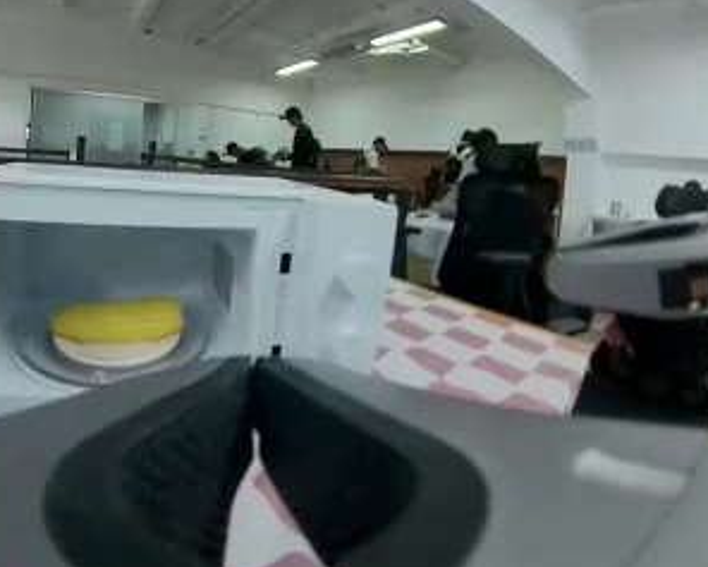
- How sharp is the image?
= Somewhat blurry and low in detail.
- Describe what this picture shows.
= A gripper is in front of an open white microwave holding a yellow item on a plate, on a table with a pink and white checked cloth, with people and office chairs in the room behind.
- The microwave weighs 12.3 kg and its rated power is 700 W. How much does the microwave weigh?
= The microwave weighs 12.3 kg.
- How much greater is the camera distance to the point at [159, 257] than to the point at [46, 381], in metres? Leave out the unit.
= 0.249
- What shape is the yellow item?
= Long and rounded.
